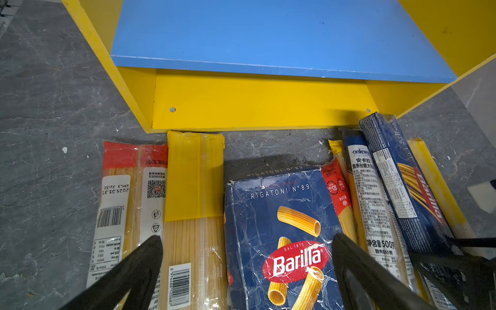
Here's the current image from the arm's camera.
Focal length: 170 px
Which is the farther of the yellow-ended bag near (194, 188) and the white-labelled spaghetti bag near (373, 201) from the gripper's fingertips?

The white-labelled spaghetti bag

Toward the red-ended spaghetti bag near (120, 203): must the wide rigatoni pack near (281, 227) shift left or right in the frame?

Left

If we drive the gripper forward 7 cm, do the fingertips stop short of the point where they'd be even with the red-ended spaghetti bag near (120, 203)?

Yes

